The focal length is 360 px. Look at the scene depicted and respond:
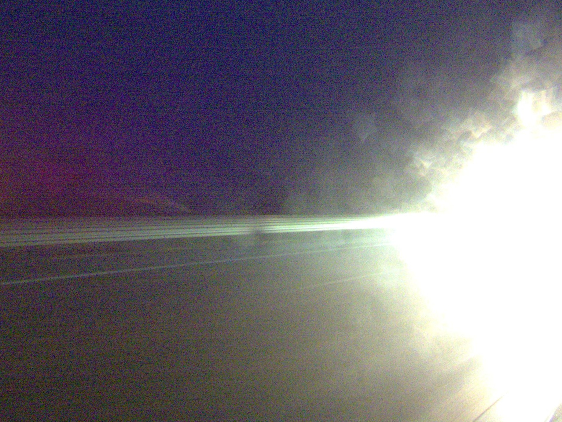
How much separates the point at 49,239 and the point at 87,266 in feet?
4.12

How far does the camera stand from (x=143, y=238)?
39.6 feet

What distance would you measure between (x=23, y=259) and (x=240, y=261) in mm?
5888

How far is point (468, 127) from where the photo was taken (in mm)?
2552

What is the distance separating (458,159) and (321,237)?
14.6m

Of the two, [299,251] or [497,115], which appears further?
[299,251]

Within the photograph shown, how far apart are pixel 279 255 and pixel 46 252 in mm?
6562

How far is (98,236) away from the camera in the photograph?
11.2 meters

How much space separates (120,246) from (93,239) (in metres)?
0.93

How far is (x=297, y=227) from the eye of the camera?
1633 cm

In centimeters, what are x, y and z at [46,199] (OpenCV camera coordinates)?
(-657, -32, 1039)

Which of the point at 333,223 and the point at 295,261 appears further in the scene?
the point at 333,223

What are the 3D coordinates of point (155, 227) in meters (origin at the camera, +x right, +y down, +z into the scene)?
(-4.15, 0.53, 12.21)

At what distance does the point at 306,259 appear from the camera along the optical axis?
9.90 metres

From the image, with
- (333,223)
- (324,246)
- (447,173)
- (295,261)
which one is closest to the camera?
(447,173)

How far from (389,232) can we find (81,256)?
15260mm

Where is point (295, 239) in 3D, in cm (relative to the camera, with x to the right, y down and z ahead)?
(66, 123, 1615)

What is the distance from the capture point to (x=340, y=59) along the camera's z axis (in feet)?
3.89

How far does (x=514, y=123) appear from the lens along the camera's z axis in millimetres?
2453

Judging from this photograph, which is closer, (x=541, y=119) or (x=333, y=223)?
(x=541, y=119)

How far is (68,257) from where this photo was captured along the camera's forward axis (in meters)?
10.6

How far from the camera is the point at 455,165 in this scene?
2.55 metres

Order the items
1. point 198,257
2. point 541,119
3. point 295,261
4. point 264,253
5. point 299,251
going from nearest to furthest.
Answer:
point 541,119
point 295,261
point 198,257
point 264,253
point 299,251
